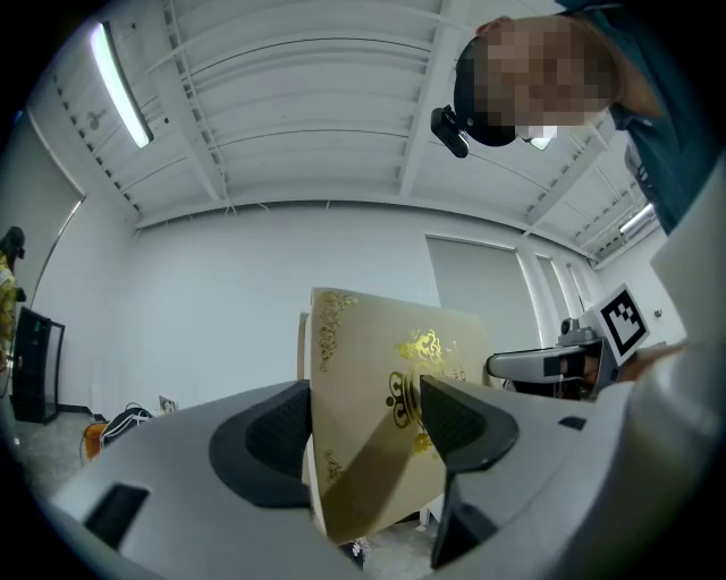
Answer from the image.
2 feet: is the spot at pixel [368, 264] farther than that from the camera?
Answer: Yes.
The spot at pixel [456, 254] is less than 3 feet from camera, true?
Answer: No.
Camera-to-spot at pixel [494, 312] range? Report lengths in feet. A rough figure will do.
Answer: 5 feet.
